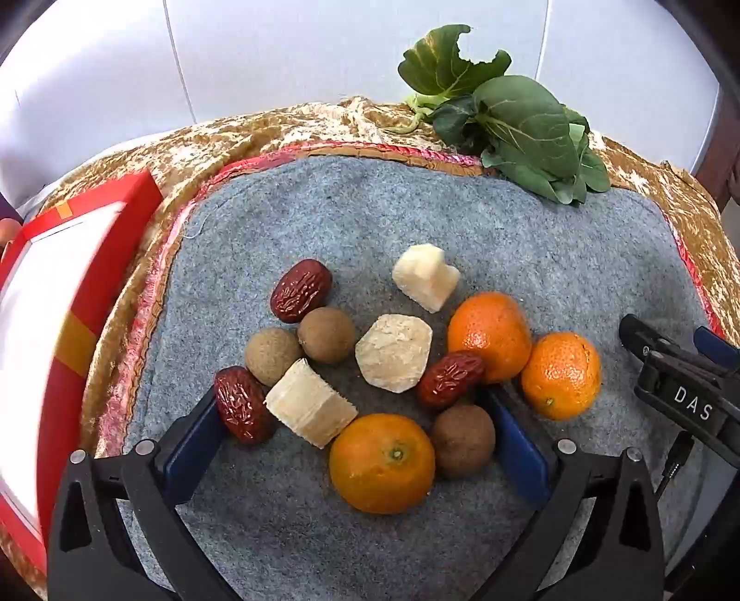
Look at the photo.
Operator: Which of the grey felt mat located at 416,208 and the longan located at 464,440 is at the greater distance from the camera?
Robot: The grey felt mat
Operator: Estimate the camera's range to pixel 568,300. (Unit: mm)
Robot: 113 millimetres
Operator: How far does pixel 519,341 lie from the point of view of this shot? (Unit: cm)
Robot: 8.8 centimetres
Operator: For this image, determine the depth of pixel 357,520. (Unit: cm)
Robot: 7.4 centimetres
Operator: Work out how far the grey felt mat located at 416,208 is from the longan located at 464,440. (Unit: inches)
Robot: 4.4 inches
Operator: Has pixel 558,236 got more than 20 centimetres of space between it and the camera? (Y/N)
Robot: N
